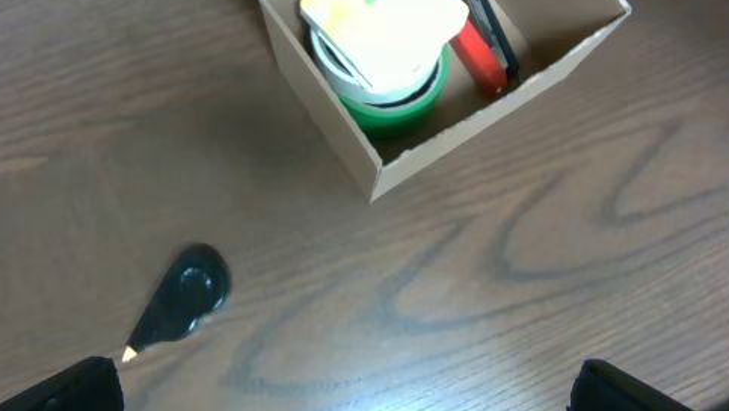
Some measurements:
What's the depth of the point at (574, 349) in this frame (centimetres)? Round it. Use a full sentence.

The point at (574, 349) is at a depth of 36 centimetres.

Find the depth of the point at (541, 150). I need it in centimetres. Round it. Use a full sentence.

The distance between the lens and the point at (541, 150) is 39 centimetres.

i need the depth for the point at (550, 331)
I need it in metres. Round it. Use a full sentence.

Seen from the camera, the point at (550, 331) lies at a depth of 0.36 metres.

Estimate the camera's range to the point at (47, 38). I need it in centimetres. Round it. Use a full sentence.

Relative to the camera, the point at (47, 38) sits at a depth of 40 centimetres.

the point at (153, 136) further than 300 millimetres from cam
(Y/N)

Y

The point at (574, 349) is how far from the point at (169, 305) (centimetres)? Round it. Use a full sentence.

Measured in 3D, the distance from the point at (169, 305) to the point at (574, 349) is 30 centimetres.

